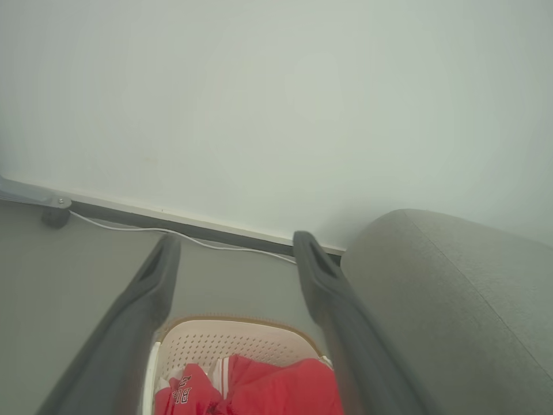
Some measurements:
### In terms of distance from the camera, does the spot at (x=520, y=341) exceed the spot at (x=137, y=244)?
No

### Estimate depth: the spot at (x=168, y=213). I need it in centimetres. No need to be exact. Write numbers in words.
Seventy-seven centimetres

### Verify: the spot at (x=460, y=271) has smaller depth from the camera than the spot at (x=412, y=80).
Yes

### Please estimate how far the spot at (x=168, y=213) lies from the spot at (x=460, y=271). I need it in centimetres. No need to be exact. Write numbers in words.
Sixty-nine centimetres

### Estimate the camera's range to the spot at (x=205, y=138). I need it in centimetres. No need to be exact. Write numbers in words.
Sixty-seven centimetres

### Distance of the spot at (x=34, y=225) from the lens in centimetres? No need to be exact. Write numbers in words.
Sixty-three centimetres

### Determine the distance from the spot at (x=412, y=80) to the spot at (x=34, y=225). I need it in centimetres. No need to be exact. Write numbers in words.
Ninety-eight centimetres

